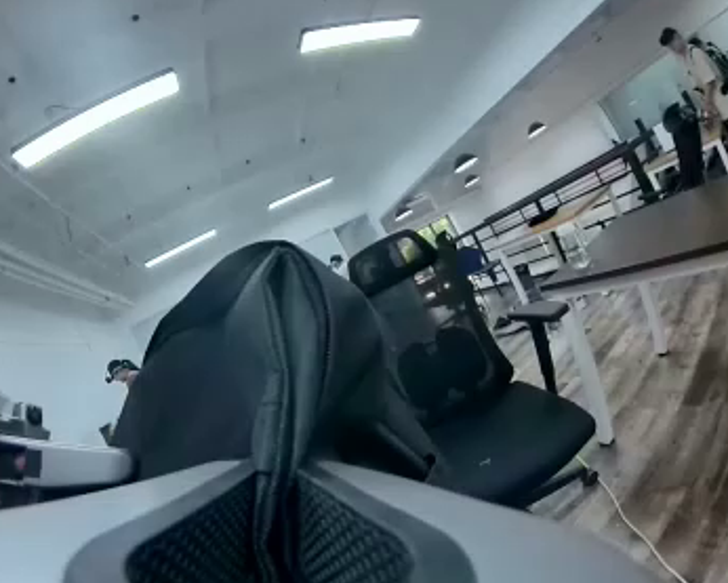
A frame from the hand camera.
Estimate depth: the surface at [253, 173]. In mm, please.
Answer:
5029 millimeters
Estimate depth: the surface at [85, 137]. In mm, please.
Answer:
2193 millimeters
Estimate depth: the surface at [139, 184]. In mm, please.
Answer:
3396 millimeters
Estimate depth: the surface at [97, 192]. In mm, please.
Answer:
2965 millimeters
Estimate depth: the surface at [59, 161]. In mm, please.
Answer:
2166 millimeters
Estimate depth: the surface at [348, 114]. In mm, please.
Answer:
4753 millimeters
